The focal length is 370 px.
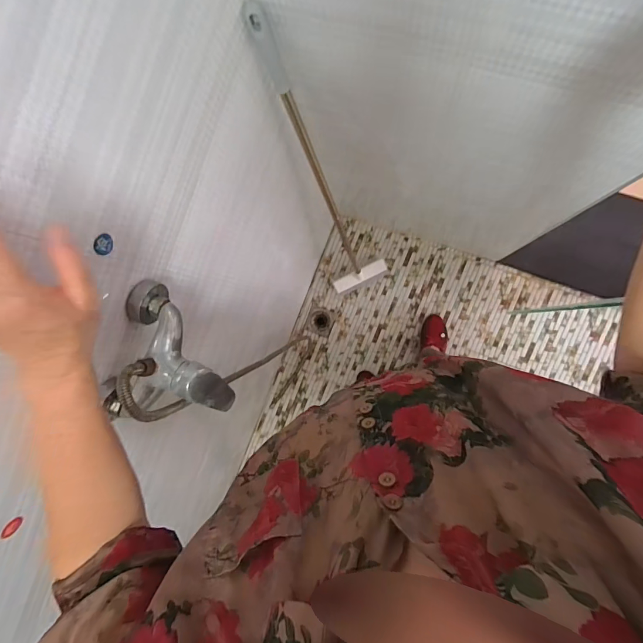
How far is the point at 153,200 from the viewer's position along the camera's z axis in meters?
0.46

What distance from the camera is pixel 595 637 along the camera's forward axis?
5.76 inches

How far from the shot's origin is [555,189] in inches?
43.02

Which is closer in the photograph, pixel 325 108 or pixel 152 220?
pixel 152 220

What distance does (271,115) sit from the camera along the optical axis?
67.1 centimetres

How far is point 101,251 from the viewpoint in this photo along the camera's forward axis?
414 mm

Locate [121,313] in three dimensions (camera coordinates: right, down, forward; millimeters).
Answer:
(-263, -10, 484)

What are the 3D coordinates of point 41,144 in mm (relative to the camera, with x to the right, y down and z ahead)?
(-237, -150, 312)

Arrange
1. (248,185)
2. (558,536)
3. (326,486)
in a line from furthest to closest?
(248,185) → (326,486) → (558,536)

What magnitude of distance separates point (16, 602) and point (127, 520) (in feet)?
1.10

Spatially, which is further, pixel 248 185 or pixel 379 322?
pixel 379 322

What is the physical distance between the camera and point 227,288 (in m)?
0.75

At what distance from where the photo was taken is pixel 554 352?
1.26 meters

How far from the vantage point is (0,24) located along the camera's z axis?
0.837 ft

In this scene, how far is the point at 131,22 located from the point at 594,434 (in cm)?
51.1

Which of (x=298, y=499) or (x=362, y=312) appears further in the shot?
(x=362, y=312)

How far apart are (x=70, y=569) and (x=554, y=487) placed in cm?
40.4

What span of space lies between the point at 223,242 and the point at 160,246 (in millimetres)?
170

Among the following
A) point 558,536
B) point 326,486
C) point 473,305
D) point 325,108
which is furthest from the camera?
point 473,305

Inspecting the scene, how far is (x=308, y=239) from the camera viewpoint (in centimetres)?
120.5

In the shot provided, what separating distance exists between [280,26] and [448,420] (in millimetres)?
569

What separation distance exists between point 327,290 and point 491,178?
0.66 m

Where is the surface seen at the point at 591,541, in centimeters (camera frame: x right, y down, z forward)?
(13.8, 11.3, 18.8)
